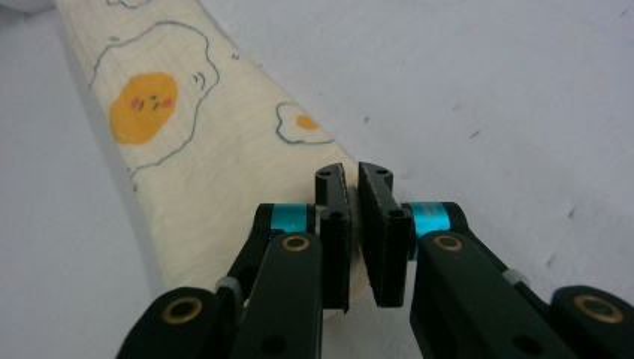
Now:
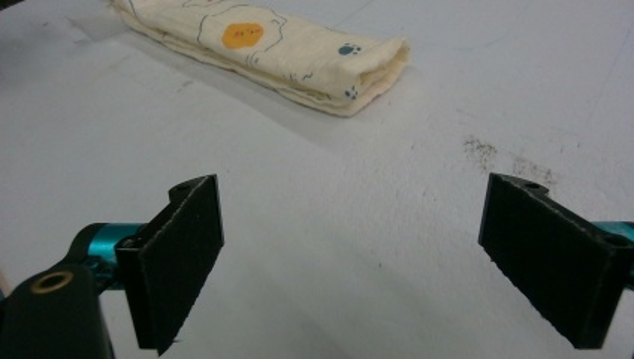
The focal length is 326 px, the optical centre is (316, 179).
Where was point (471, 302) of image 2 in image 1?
out of view
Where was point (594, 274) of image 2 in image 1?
on the gripper
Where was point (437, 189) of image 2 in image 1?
out of view
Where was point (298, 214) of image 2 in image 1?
out of view
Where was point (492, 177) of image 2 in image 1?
on the gripper
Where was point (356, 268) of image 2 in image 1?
out of view
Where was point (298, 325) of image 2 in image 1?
out of view
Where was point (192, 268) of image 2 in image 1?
on the gripper
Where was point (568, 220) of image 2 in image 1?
on the gripper
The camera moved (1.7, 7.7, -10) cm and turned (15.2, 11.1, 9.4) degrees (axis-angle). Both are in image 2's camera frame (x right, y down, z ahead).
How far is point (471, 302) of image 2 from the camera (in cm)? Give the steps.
Same point in image 1: out of view, so can't triangulate
Depth by eye ≈ 13.1 cm
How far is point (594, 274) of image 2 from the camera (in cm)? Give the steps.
Same point in image 1: it moves with the camera, so can't triangulate
Depth by eye ≈ 6.3 cm
